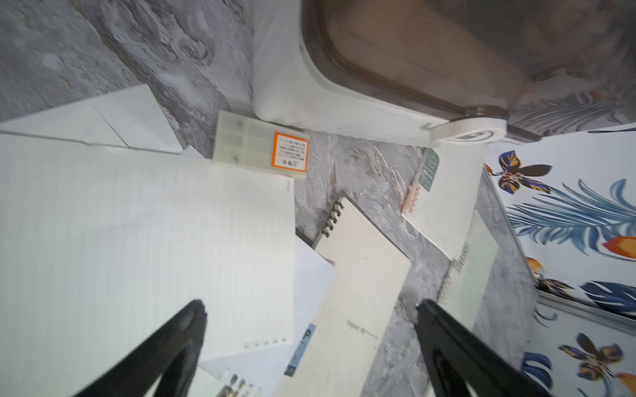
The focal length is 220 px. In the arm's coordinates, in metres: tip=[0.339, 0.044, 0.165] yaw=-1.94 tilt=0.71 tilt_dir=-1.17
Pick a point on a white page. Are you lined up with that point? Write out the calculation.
White page: at (135, 232)
Going straight down, the gripper lands at: (234, 241)
Error right in the image ≈ -0.078 m
Error up in the image ≈ 0.017 m
Image right, in the arm's axes = (cos(yaw), sin(yaw)) = (cos(-1.94), sin(-1.94)) = (-0.361, -0.933)
Image up, in the arm's axes = (-sin(yaw), cos(yaw)) = (0.933, -0.361)
Move = error right * image right + error up * image up = -0.078 * (-0.361, -0.933) + 0.017 * (0.933, -0.361) = (0.044, 0.067) m
Goal = tip + move = (0.339, 0.044) + (0.044, 0.067) = (0.383, 0.111) m
Length of the move = sqrt(0.044^2 + 0.067^2) = 0.080 m
Lined up (within 0.02 m)? 0.080 >= 0.02, so no
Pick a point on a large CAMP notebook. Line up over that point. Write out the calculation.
Large CAMP notebook: at (332, 361)
Going straight down, the gripper lands at: (234, 241)
Error right in the image ≈ 0.123 m
Error up in the image ≈ -0.163 m
Image right, in the arm's axes = (cos(yaw), sin(yaw)) = (cos(-1.94), sin(-1.94)) = (-0.361, -0.933)
Image up, in the arm's axes = (-sin(yaw), cos(yaw)) = (0.933, -0.361)
Move = error right * image right + error up * image up = 0.123 * (-0.361, -0.933) + (-0.163) * (0.933, -0.361) = (-0.196, -0.056) m
Goal = tip + move = (0.339, 0.044) + (-0.196, -0.056) = (0.143, -0.012) m
Length of the move = sqrt((-0.196)^2 + (-0.056)^2) = 0.204 m
Lined up to begin with (within 0.02 m)? 0.204 >= 0.02, so no
